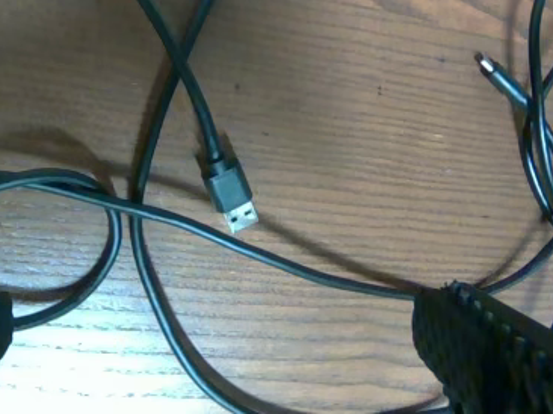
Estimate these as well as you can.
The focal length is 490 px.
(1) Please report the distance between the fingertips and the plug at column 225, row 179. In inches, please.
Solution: About 3.8 in
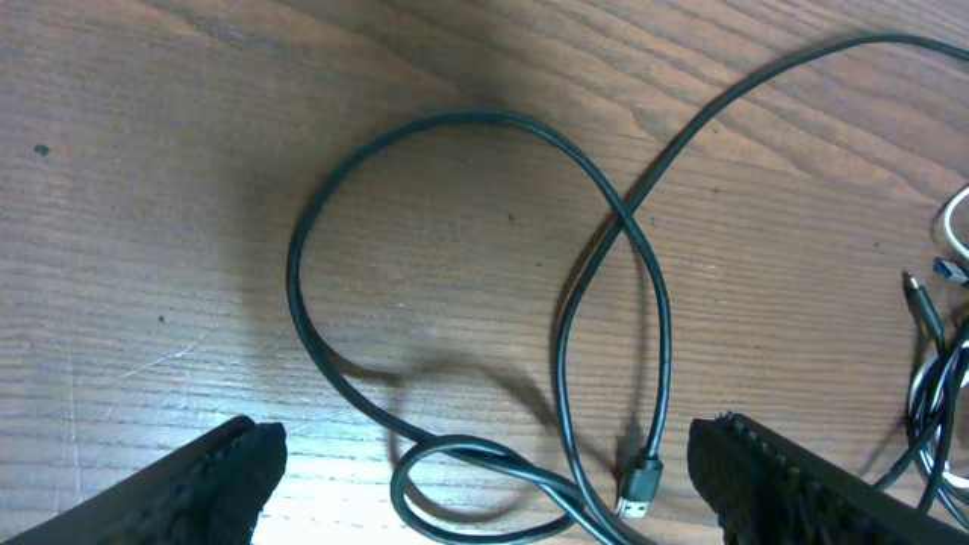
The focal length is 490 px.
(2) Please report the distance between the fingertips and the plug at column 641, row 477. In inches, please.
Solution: About 5.6 in
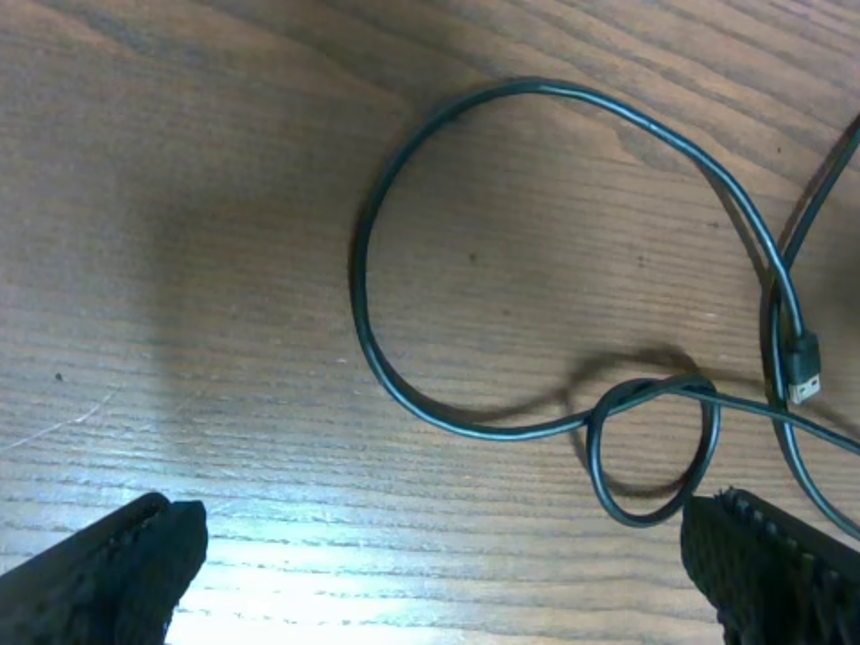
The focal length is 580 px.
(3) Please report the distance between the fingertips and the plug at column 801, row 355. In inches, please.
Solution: About 7.7 in
